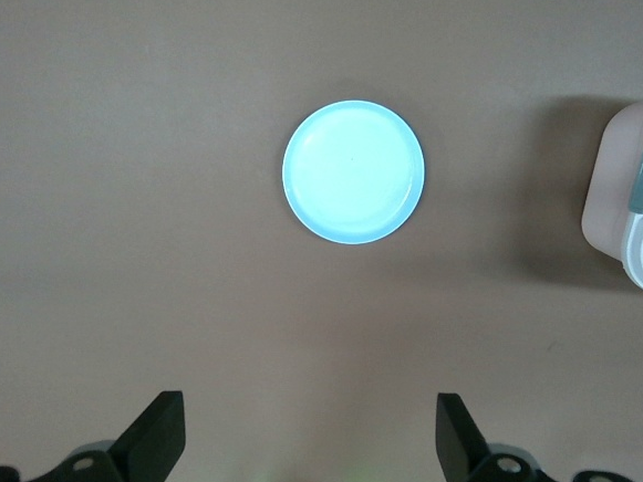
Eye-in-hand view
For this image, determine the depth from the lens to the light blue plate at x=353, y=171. 57.0 cm
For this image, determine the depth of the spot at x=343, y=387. 64.6 cm
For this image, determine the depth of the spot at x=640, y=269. 43.6 cm
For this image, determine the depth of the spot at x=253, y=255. 60.6 cm
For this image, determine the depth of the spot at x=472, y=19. 53.1 cm
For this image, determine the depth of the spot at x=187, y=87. 56.0 cm
